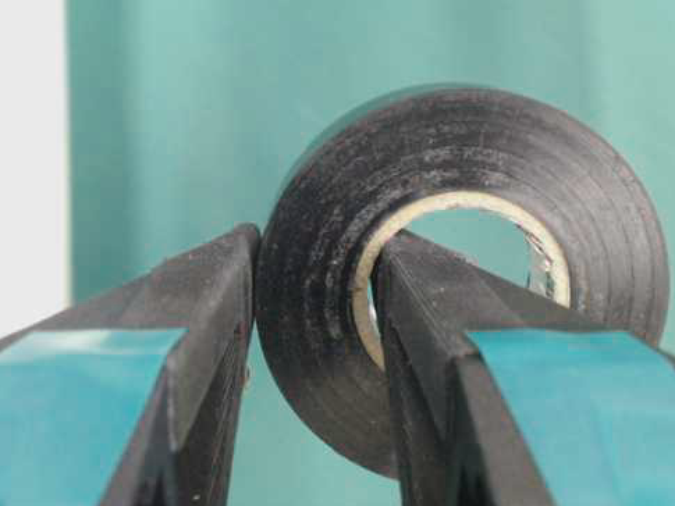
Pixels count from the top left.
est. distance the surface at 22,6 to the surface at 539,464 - 0.216 metres
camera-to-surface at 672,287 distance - 0.250 metres
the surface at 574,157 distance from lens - 0.137 metres
